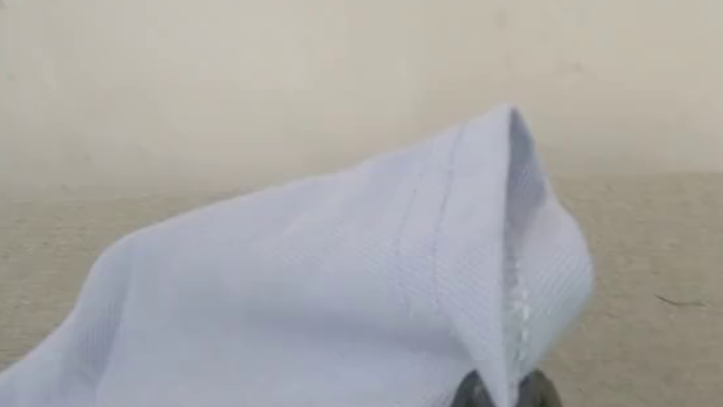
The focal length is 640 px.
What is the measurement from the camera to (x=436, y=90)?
1.329 ft

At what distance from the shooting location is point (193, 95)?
41.9 centimetres

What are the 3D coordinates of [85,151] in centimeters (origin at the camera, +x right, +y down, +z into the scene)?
(-16.8, -2.9, 45.3)

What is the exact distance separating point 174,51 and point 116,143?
84 mm

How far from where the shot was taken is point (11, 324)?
31.5cm

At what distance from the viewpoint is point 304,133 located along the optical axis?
0.433 metres

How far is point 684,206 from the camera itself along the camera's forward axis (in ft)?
1.115

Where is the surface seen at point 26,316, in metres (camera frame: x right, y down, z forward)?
(-0.147, 0.052, 0.318)

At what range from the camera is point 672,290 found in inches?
11.44

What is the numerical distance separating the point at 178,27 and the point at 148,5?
17 mm

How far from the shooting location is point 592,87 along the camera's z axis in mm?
395

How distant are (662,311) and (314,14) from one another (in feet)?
0.790

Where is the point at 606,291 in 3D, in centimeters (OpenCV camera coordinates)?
(11.6, 4.1, 29.1)

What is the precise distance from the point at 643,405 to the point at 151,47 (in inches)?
12.58

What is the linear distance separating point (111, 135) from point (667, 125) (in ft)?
1.159

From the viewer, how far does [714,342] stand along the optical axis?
0.868 ft

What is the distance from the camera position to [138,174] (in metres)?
0.466

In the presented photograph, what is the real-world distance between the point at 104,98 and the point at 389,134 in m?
0.164
